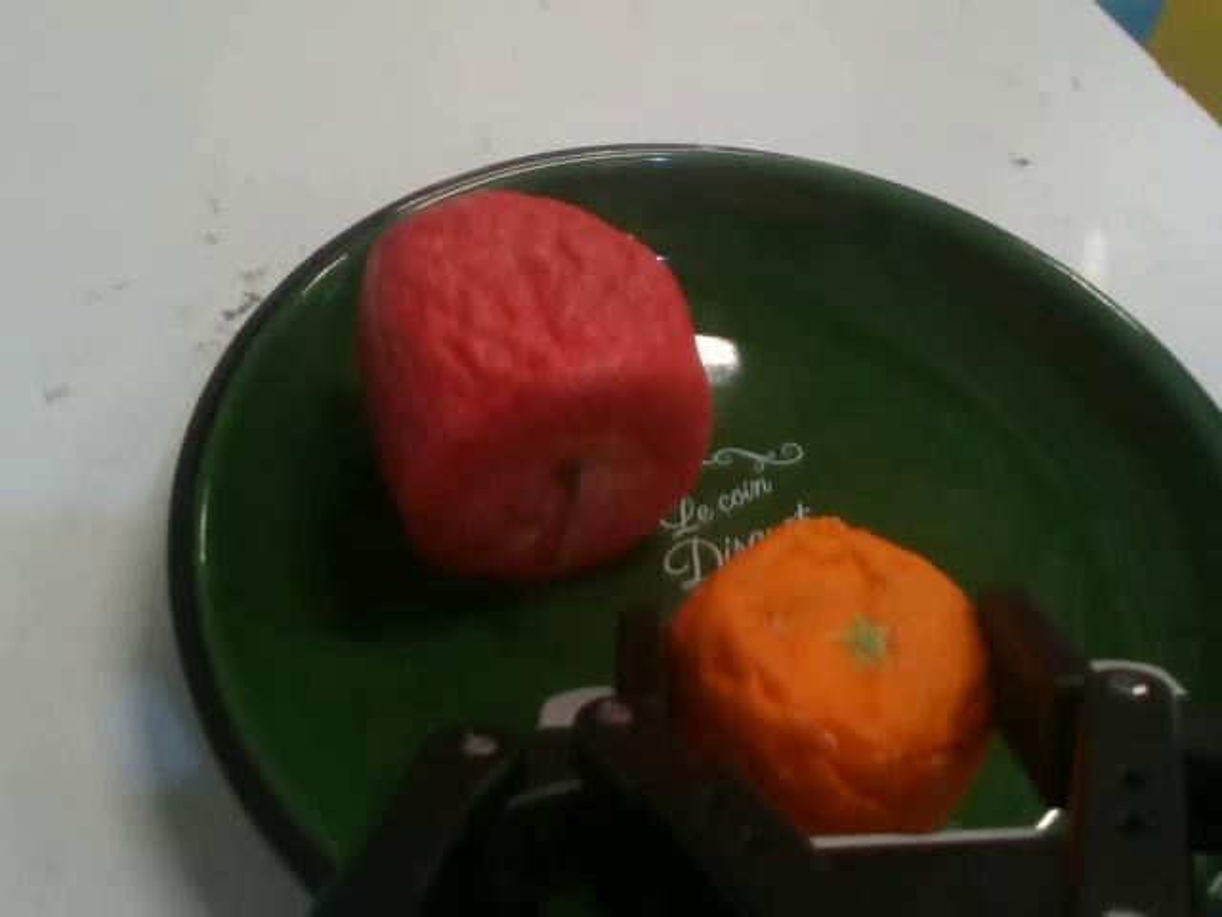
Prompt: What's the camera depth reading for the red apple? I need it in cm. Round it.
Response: 21

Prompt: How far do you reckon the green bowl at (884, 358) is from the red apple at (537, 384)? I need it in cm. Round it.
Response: 13

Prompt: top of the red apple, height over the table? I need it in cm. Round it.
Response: 6

